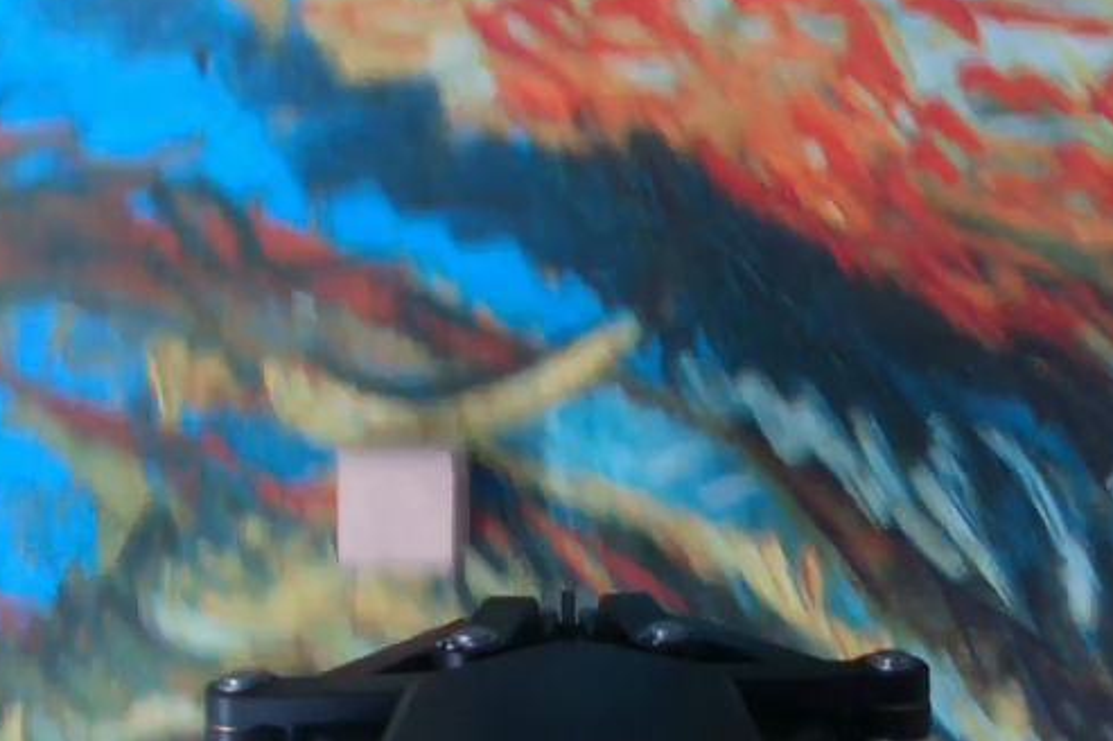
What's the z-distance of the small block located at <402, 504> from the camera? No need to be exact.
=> 0.26 meters
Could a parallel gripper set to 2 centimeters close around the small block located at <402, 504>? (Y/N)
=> N
